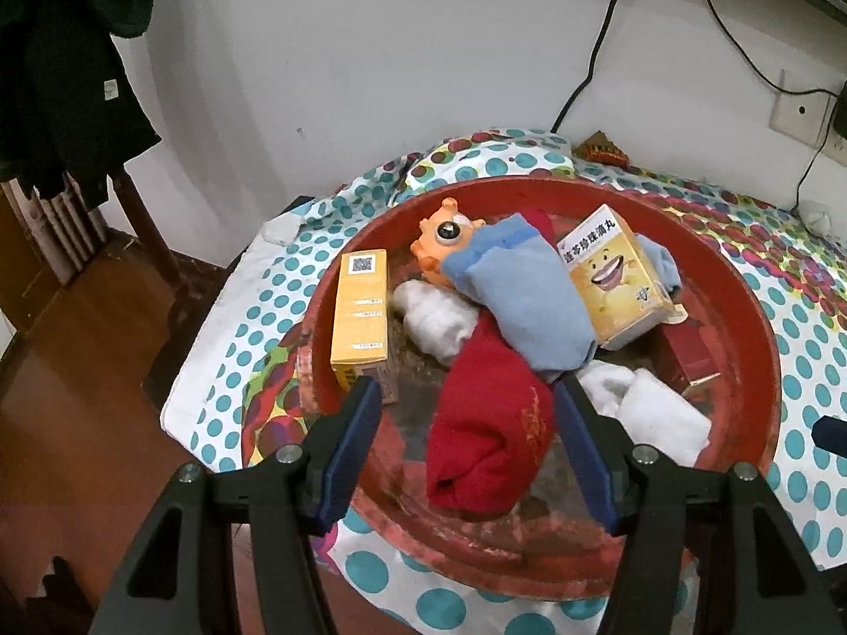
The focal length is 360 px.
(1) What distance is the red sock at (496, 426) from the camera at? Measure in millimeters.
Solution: Roughly 147 millimeters.
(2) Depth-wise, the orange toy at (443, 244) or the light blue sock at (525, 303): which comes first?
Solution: It's the light blue sock.
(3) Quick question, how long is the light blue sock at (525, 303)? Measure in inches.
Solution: 3.9 inches or so.
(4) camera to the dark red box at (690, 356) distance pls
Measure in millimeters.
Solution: Approximately 197 millimeters.
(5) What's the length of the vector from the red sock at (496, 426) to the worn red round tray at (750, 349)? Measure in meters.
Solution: approx 0.208 meters
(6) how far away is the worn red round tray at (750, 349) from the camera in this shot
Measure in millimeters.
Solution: Estimated at 206 millimeters.
